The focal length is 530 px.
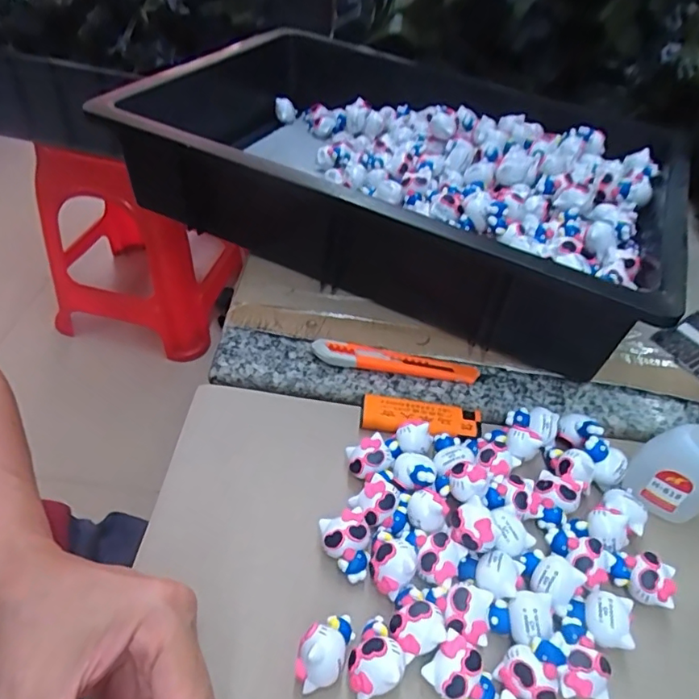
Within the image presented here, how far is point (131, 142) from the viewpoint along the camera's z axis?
409 mm

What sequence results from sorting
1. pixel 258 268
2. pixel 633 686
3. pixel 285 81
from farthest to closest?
pixel 285 81 → pixel 258 268 → pixel 633 686

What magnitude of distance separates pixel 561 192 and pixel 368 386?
8.97 inches

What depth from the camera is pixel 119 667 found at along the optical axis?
22.2 centimetres

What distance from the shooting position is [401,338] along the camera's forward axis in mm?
405

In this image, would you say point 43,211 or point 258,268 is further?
point 43,211

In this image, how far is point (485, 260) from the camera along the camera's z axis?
1.088 feet

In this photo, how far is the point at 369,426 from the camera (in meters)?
0.353

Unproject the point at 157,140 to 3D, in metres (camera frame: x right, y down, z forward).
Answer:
(-0.141, -0.154, 0.389)

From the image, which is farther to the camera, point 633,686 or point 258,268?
point 258,268

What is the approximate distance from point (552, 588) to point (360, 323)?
8.68 inches

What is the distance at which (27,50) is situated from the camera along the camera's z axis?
0.918m

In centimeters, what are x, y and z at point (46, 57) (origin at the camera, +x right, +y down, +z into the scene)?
(-53.1, -51.1, 92.3)

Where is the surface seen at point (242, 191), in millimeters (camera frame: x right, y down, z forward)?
(-78, -115, 385)

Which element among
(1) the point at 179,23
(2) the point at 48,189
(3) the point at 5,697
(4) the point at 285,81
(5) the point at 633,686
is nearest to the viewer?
(3) the point at 5,697

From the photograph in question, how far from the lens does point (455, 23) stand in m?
0.584

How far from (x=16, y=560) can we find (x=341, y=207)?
0.861ft

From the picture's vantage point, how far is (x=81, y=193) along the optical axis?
109.7cm

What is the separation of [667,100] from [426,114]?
28.6 cm

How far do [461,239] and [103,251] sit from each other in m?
1.360

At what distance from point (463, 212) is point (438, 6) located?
309mm

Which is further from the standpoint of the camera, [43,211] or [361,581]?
[43,211]

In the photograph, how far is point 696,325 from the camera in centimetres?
44.3
